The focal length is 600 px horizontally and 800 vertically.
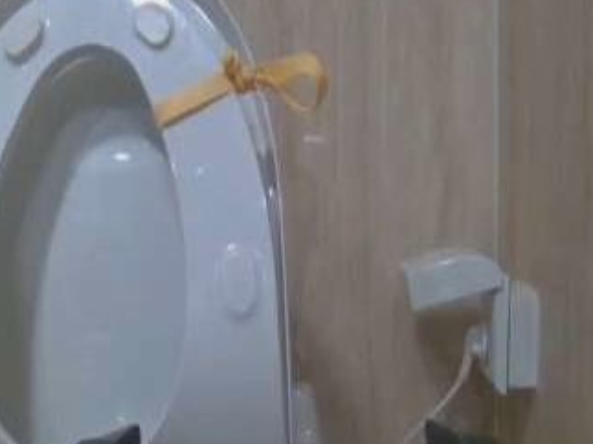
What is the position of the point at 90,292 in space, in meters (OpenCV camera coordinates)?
(-0.208, 0.055, 0.593)

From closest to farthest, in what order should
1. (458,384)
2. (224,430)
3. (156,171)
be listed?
(224,430)
(156,171)
(458,384)

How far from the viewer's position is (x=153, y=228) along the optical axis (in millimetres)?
598

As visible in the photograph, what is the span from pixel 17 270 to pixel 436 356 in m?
0.564

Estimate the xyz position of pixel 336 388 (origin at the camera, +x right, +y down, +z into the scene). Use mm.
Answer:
(59, 181, 856)

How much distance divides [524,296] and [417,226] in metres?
0.187

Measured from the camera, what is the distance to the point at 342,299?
862 mm

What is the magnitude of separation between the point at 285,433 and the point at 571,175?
0.358 meters

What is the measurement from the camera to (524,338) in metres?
0.719

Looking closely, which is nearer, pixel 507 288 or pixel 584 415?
pixel 584 415

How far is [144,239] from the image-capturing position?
0.597 meters

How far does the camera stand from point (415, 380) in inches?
33.30

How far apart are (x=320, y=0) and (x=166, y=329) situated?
0.458 m

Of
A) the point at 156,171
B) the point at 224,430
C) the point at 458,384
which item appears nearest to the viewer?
the point at 224,430

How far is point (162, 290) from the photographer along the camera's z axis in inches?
23.17

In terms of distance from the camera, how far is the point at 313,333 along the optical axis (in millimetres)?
859

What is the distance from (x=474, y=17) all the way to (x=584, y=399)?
0.448m

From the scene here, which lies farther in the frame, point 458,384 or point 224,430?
point 458,384

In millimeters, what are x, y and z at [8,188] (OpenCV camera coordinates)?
(-278, -24, 563)

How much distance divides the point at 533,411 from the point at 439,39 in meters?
0.403

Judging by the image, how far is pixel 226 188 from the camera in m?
0.529

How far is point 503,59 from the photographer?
83.7cm
